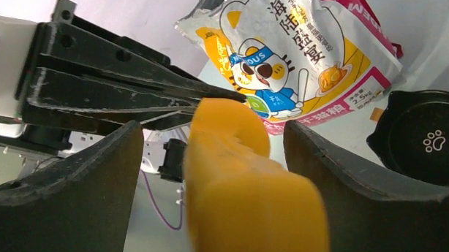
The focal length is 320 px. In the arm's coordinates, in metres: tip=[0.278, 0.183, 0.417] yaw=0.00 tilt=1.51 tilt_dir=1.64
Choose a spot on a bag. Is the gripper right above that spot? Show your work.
Bag: pixel (296, 49)
Where the gripper would land: (246, 137)
Error right in the image: about -0.073 m, after correcting for the viewing angle (in raw pixels, the point is right of the landing spot)
Error up in the image: about 0.222 m
Image right, in the arm's axes = (cos(yaw), sin(yaw)) = (cos(0.00), sin(0.00)) = (1.000, 0.000)
Image up, in the arm's axes = (-sin(yaw), cos(yaw)) = (0.000, 1.000)
Move = error right * image right + error up * image up = -0.073 * (1.000, 0.000) + 0.222 * (0.000, 1.000) = (-0.073, 0.222) m
Goal = tip + move = (0.278, 0.183) + (-0.073, 0.222) = (0.205, 0.405) m
Length of the move = sqrt((-0.073)^2 + 0.222^2) = 0.234 m
Lined up (within 0.02 m)? 0.234 >= 0.02, so no
